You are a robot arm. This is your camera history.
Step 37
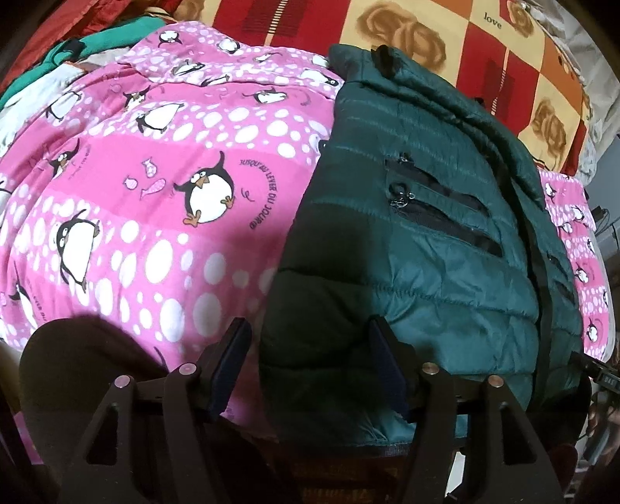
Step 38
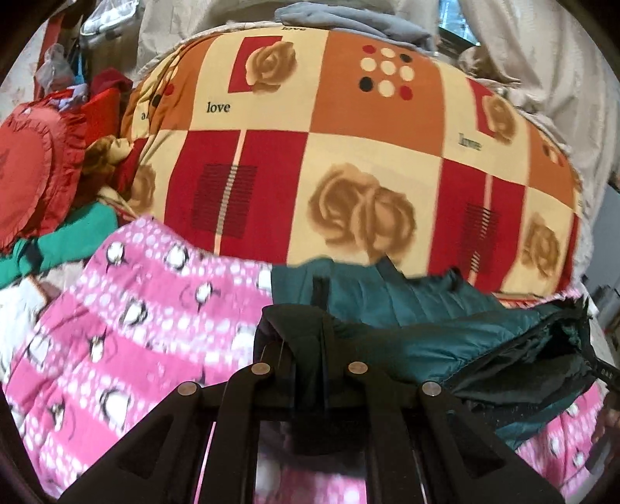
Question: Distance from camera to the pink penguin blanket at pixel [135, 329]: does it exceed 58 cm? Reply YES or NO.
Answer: NO.

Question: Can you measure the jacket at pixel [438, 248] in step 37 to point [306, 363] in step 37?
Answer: 9.9 cm.

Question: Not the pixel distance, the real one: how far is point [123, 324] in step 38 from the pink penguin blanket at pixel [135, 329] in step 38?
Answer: 2.5 cm.

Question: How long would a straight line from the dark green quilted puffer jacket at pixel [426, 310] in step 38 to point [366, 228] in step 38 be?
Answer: 18.2 cm.

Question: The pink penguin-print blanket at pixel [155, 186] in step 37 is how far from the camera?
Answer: 13.5 cm.

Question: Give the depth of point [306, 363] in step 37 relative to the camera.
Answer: 9.7 cm.

